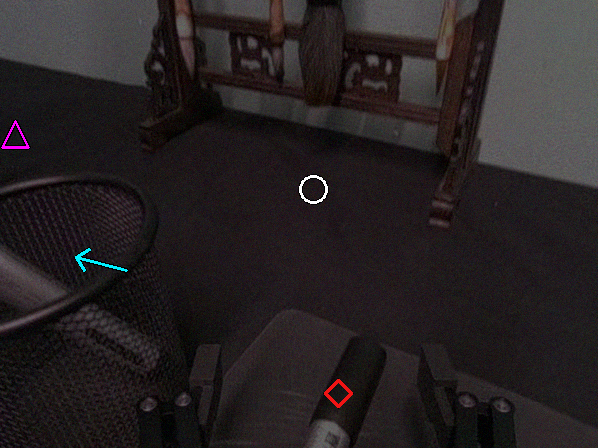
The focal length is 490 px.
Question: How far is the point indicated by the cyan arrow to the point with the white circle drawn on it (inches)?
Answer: Around 7.3 inches, point to point.

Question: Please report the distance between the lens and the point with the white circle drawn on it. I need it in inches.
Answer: That's 14.3 inches.

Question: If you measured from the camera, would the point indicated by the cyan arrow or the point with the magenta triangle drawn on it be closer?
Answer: It looks like the point indicated by the cyan arrow is nearer.

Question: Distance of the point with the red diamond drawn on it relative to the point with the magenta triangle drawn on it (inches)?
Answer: roughly 16.1 inches

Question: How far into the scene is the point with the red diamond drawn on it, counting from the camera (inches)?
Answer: Roughly 8.0 inches.

